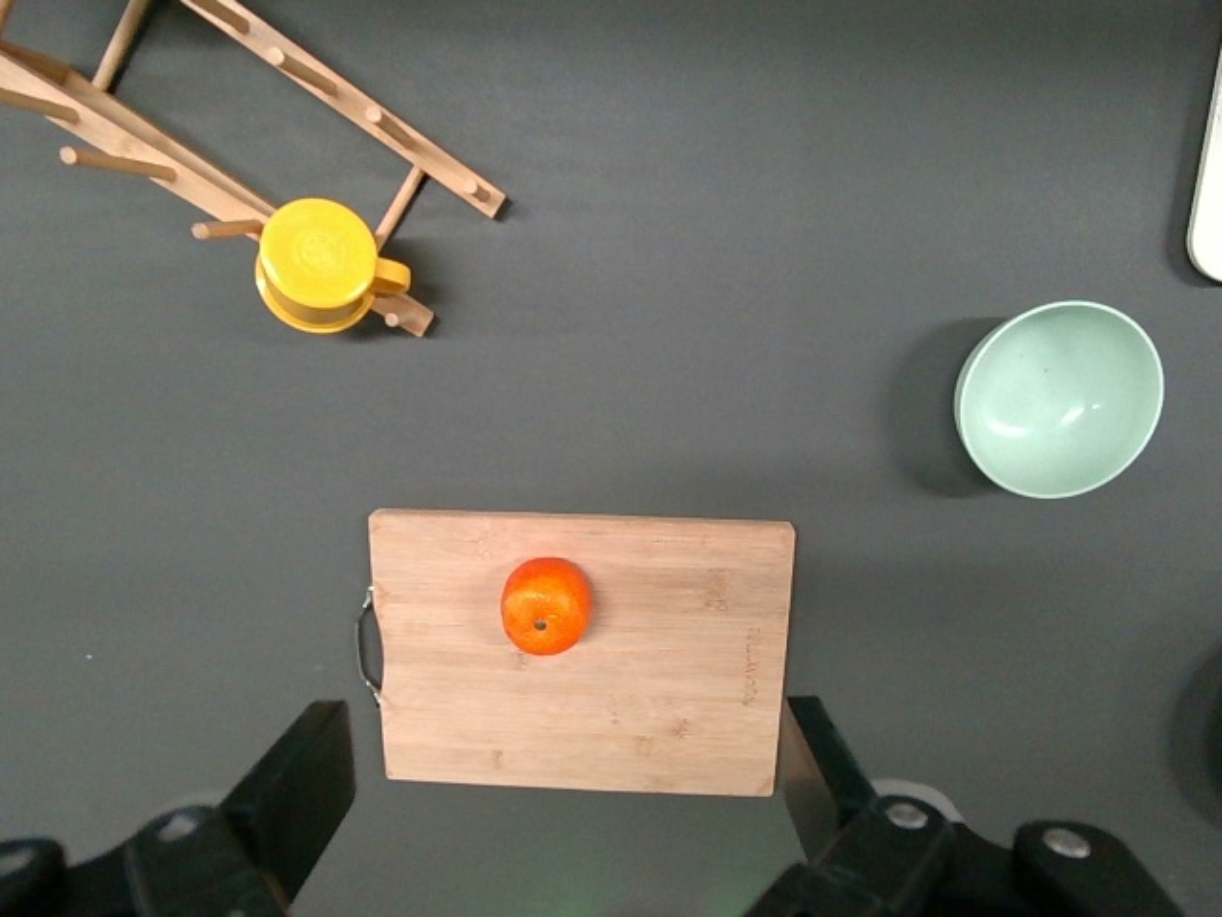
Q1. Set the gripper width for the orange at (545, 600): how wide is it?
A. 3.6cm
B. 6.4cm
C. 2.0cm
D. 1.1cm
A1. B.

Q2. Compute the depth of the orange at (545, 600) in camera coordinates.
A. 18.3cm
B. 10.8cm
C. 31.2cm
D. 53.0cm
A2. D.

